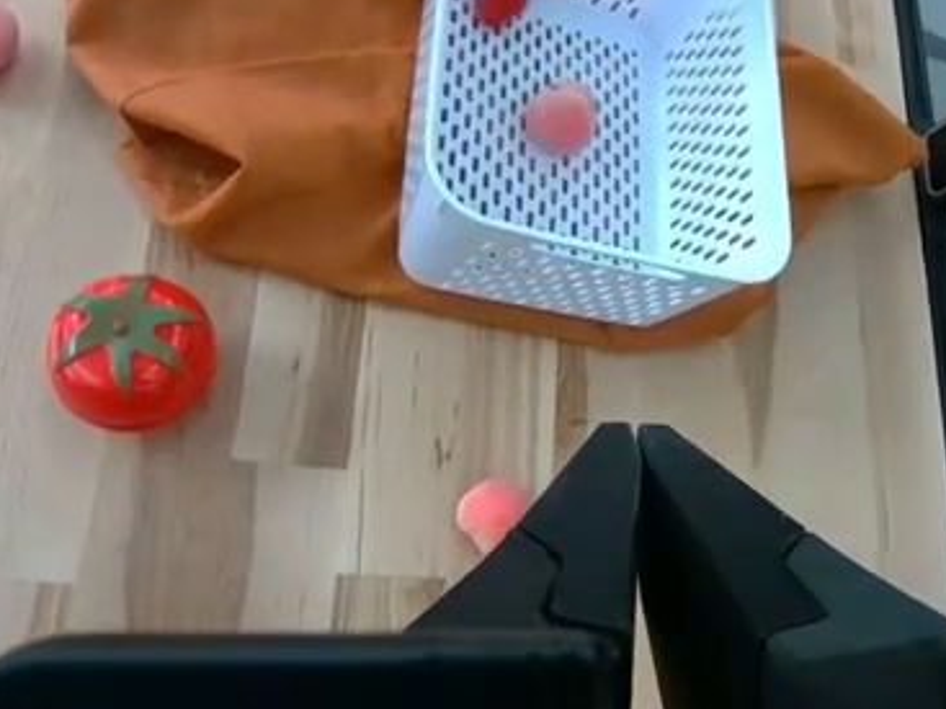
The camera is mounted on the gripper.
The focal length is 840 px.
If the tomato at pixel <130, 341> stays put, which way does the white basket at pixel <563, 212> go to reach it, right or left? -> left
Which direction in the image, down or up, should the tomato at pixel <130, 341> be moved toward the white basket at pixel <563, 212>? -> up
